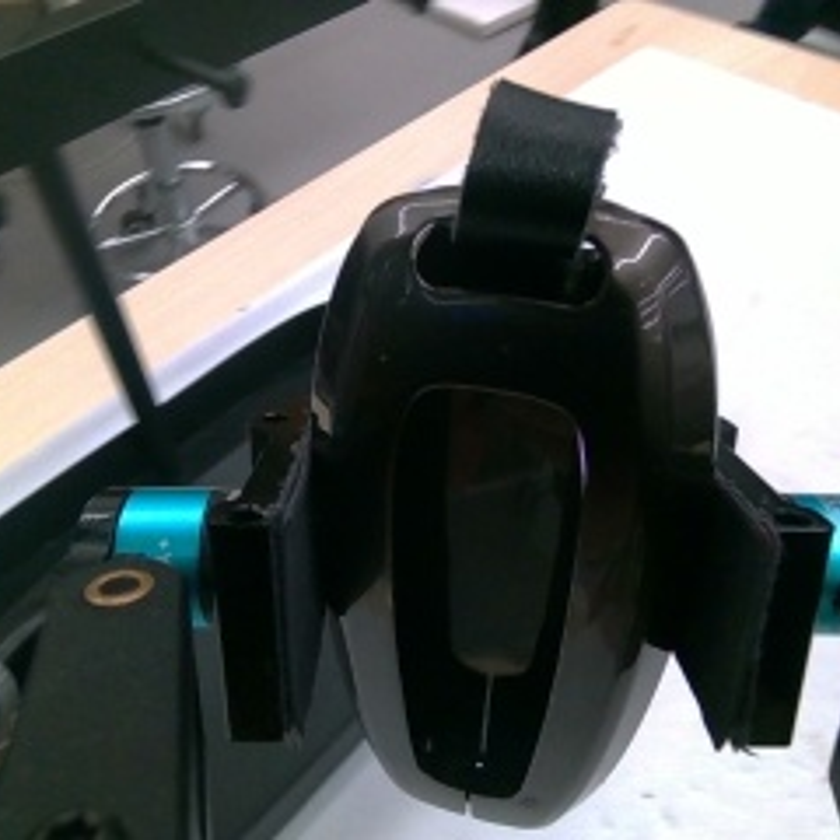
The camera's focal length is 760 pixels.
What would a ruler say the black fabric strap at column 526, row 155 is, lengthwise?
0.7 inches

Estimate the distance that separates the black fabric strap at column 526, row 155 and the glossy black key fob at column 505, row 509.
1.4 inches

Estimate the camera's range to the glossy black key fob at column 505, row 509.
3.3 inches

